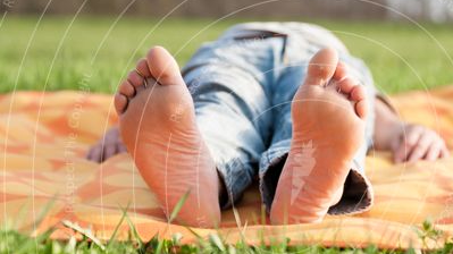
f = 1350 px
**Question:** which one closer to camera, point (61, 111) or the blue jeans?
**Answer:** The blue jeans.

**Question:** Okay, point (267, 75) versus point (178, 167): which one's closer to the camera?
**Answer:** Point (178, 167).

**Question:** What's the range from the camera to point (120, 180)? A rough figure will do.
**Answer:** Approximately 2.5 meters.

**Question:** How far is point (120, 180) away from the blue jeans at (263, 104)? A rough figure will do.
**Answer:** Approximately 0.4 meters.

